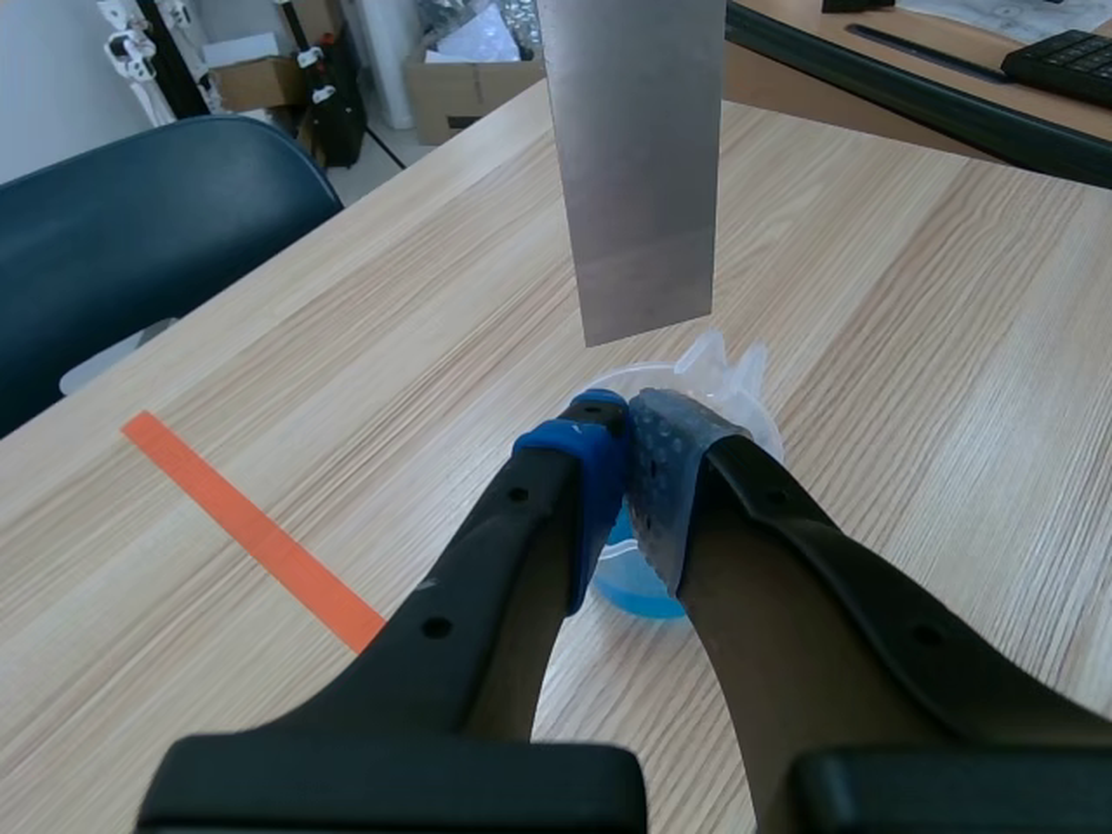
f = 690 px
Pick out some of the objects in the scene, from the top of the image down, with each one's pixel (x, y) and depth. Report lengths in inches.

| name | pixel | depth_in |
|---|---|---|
| black keyboard | [1074, 65] | 20.8 |
| cardboard box | [268, 82] | 67.7 |
| metal plate | [635, 86] | 7.3 |
| cardboard box | [445, 98] | 68.2 |
| black tripod | [337, 117] | 67.7 |
| cardboard box | [304, 134] | 70.0 |
| dark blue chair | [103, 245] | 21.0 |
| clear plastic cup | [622, 575] | 10.5 |
| orange tape strip | [308, 579] | 13.5 |

